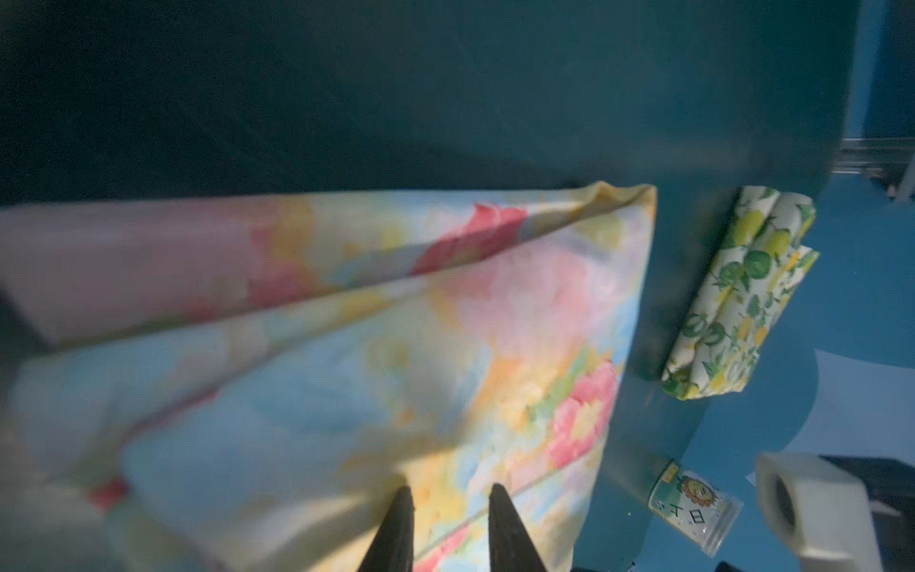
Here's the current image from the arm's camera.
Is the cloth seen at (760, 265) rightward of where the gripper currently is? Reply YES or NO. YES
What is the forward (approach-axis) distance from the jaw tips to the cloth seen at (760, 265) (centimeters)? around 18.2 centimeters
